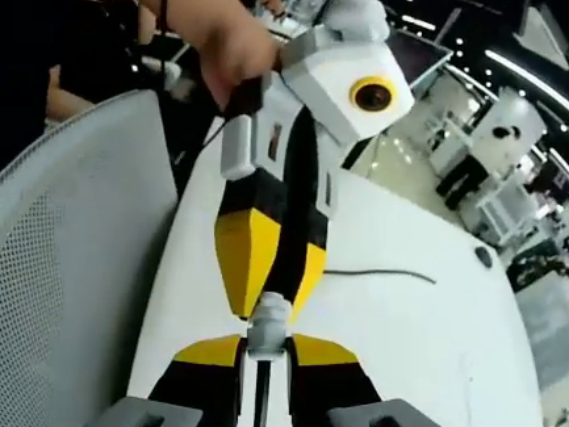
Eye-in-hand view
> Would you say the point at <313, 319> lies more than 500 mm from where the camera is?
No.
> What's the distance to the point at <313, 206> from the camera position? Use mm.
Around 158 mm.
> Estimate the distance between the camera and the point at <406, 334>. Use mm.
Around 408 mm.
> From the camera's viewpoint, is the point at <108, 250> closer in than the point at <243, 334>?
Yes.
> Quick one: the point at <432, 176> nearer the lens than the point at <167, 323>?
No.
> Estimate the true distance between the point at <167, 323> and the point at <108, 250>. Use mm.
Around 98 mm.
